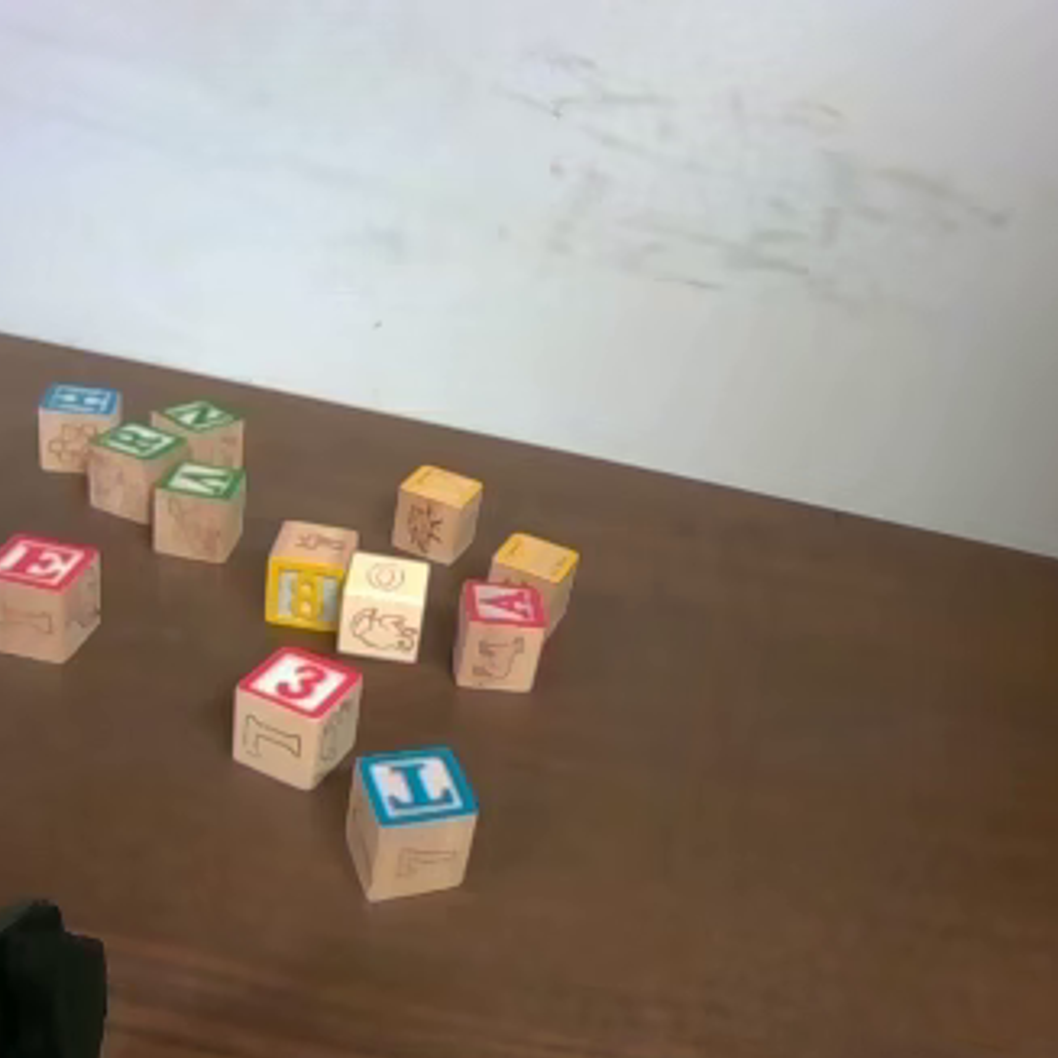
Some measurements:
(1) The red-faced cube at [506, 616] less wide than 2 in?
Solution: yes
